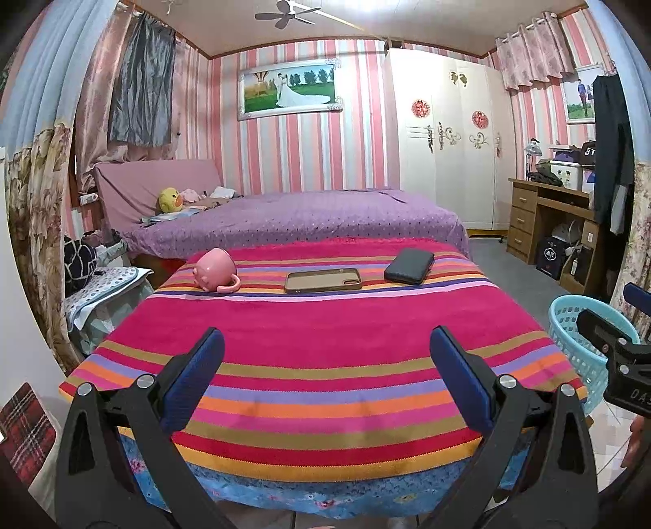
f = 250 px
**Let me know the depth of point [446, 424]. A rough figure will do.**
0.2m

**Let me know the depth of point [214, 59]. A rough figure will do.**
2.4m

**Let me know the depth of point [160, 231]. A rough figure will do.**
1.3m

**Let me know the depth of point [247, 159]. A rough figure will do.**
3.0m

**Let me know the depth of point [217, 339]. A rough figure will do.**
0.1m

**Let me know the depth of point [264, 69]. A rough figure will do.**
2.5m

